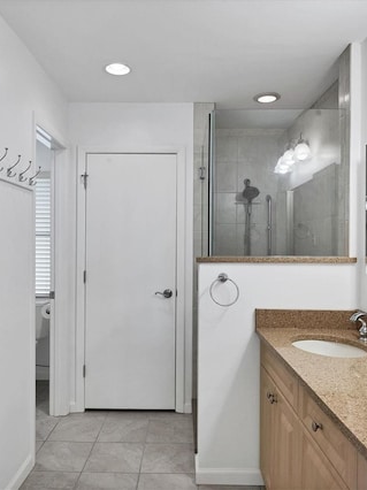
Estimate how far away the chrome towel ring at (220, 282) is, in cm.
214.5
